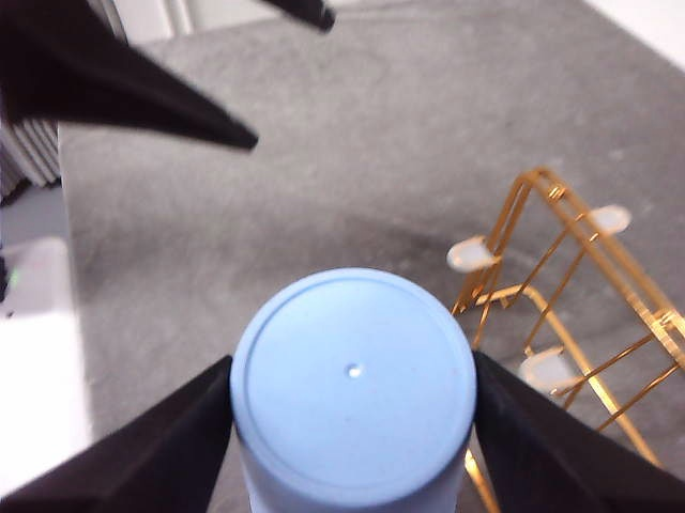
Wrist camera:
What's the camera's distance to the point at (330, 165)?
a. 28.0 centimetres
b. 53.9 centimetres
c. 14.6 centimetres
b

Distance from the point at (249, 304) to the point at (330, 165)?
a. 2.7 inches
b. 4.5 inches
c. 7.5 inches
c

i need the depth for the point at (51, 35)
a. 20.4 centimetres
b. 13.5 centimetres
b

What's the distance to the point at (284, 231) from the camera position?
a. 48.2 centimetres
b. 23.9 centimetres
a

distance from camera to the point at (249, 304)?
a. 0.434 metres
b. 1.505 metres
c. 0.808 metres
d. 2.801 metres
a

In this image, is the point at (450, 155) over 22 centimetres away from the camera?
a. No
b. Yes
b

